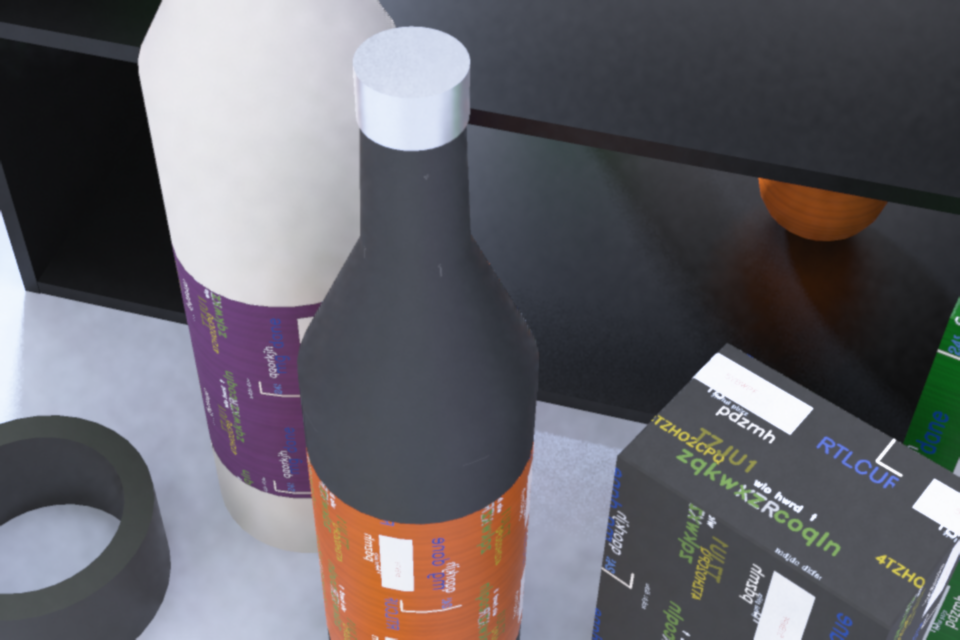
The point at (558, 387) is at a depth of 68.0 centimetres.
Along the camera's viewing axis, the bottle near (418, 377) is 41.9 centimetres out.
As the crow flies, the bottle near (418, 377) to the point at (335, 441) is 3.9 centimetres.
A straight line from the point at (207, 417) to the point at (558, 387) would be 17.1 centimetres long.
The point at (207, 417) lies at roughly 59.8 centimetres from the camera.
The estimated distance from the point at (484, 26) to the point at (605, 397) is 18.3 centimetres.
